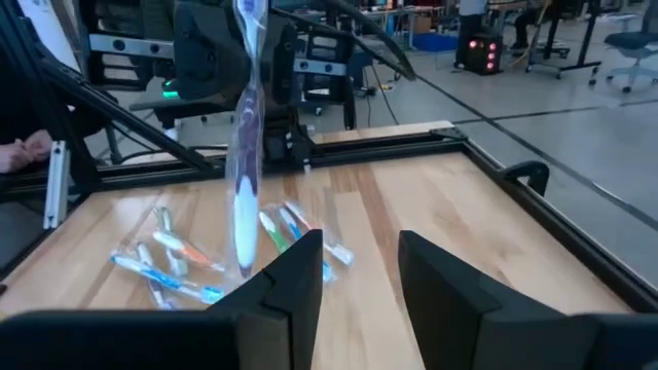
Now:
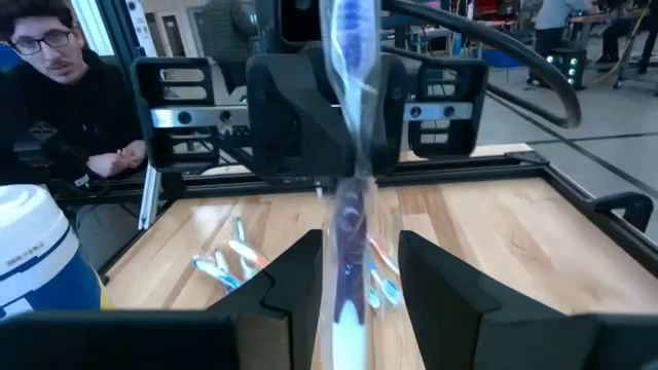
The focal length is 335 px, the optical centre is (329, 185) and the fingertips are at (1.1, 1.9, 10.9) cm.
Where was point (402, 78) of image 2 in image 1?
[292, 37]
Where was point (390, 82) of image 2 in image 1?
[282, 38]
